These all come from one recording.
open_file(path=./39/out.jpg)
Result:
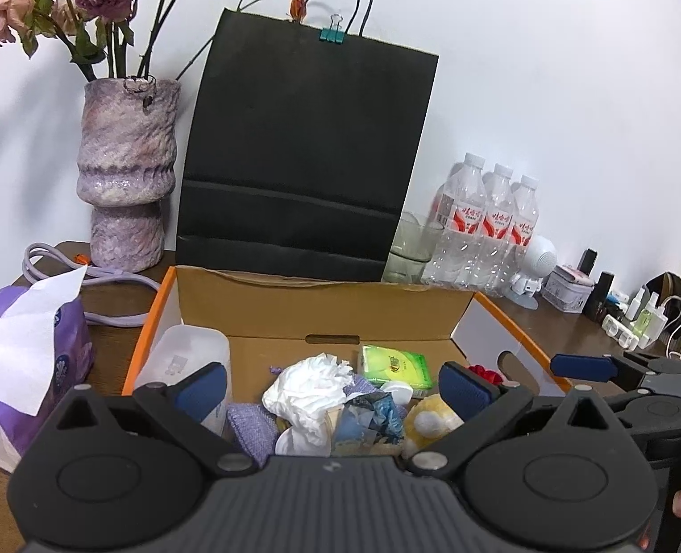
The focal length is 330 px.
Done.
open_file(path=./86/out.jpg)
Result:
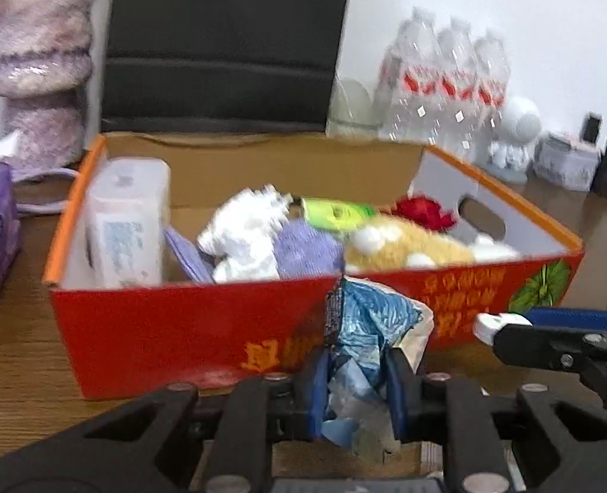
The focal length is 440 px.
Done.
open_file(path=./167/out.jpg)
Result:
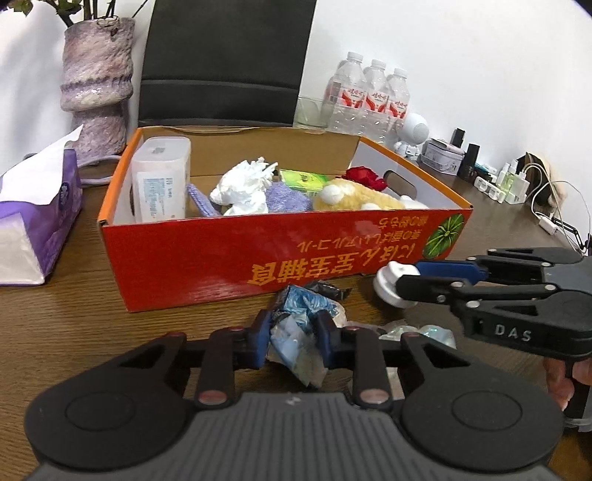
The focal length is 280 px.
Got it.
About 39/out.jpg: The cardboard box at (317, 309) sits 319mm from the camera.
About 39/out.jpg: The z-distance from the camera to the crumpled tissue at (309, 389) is 213mm.
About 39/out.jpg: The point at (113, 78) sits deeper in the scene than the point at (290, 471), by 186mm.
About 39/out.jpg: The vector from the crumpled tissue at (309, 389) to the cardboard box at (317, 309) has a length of 115mm.
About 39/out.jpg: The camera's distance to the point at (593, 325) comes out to 565mm.
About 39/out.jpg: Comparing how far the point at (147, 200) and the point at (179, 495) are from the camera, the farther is the point at (147, 200).
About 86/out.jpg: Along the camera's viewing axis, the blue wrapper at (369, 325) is 145mm out.
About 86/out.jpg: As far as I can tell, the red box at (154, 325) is 183mm from the camera.
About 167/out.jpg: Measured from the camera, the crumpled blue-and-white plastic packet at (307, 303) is 162mm away.
